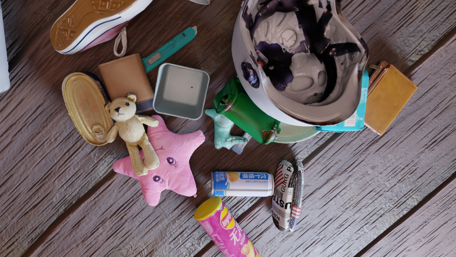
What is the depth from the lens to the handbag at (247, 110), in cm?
61.9
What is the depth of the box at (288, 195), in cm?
72.9
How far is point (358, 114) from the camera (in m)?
0.637
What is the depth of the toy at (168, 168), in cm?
67.6
